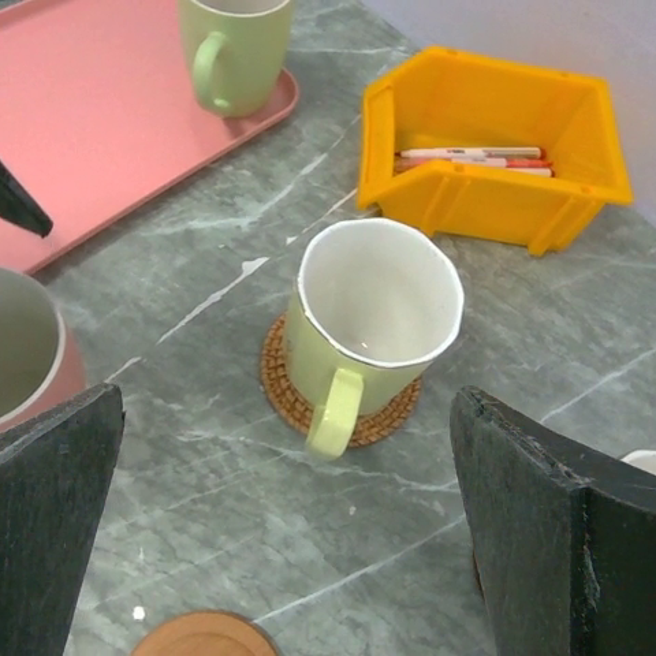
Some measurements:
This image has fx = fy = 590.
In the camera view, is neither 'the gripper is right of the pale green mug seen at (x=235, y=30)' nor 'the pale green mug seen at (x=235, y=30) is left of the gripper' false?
Yes
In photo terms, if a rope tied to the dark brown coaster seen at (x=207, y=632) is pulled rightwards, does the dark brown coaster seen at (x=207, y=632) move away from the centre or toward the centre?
Toward the centre
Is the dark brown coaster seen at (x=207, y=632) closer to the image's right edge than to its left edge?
No
